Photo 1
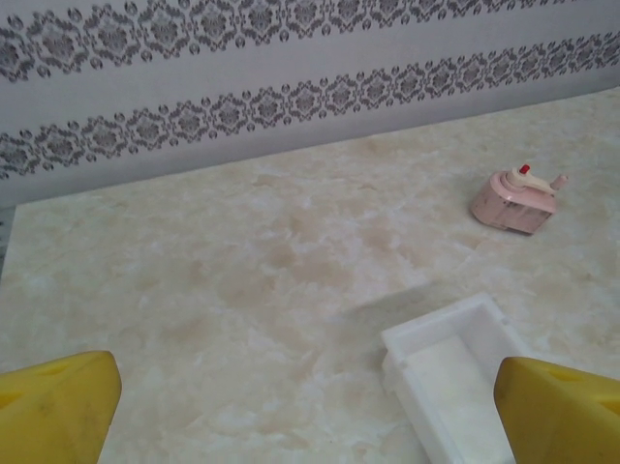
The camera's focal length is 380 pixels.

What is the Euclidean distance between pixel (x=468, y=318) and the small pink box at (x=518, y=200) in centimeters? ~18.6 centimetres
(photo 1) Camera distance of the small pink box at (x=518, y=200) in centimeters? ~47.8 centimetres
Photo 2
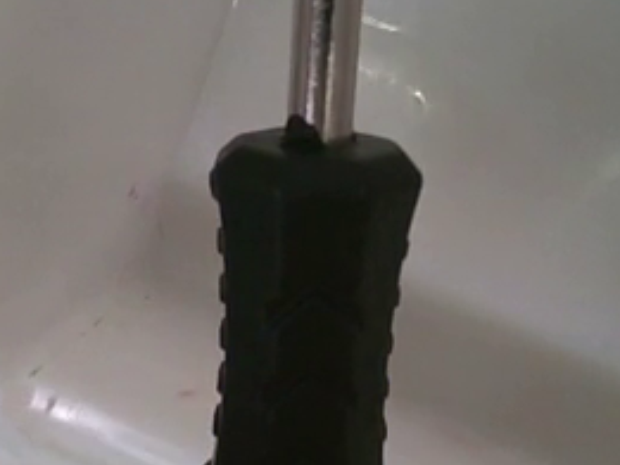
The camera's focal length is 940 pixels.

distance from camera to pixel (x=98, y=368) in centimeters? ~17.6 centimetres
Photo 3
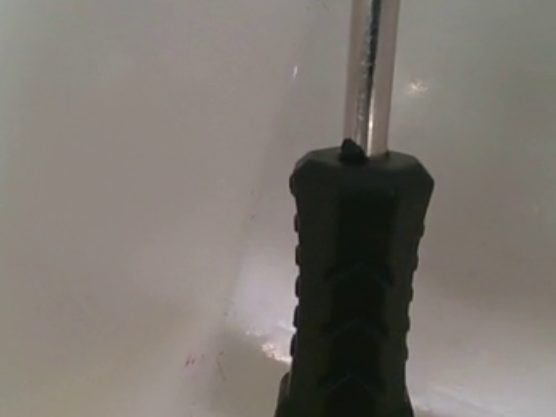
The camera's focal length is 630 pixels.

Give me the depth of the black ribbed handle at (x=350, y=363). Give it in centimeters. ~6.9 centimetres
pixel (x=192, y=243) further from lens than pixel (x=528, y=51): yes
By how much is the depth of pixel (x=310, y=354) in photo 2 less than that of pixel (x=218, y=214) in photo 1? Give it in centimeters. 48.2 centimetres
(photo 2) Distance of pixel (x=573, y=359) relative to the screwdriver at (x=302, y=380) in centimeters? ~10.0 centimetres
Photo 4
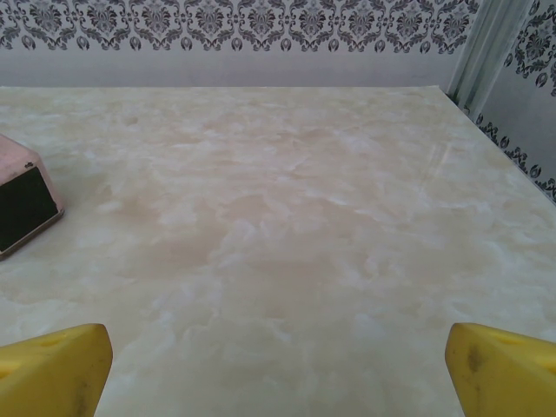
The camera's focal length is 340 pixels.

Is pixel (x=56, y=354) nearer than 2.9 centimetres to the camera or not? no
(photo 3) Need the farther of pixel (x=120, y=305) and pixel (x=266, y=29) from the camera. pixel (x=120, y=305)
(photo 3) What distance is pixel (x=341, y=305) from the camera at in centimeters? ~6.8 centimetres
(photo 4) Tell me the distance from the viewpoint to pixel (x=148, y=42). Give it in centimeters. ~40.0 centimetres
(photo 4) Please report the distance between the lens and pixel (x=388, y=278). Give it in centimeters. ~22.0 centimetres
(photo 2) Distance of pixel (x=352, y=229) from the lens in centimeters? ~6.6 centimetres
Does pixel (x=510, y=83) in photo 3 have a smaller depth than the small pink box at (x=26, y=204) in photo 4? yes
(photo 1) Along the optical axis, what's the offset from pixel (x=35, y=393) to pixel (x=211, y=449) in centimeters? ~29.9 centimetres
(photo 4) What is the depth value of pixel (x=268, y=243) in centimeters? ~23.7 centimetres
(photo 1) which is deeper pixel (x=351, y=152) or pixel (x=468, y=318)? pixel (x=351, y=152)
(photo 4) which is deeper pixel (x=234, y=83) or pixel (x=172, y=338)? pixel (x=234, y=83)
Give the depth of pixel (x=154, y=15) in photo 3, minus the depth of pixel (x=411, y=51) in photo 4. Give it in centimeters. -30.6 centimetres
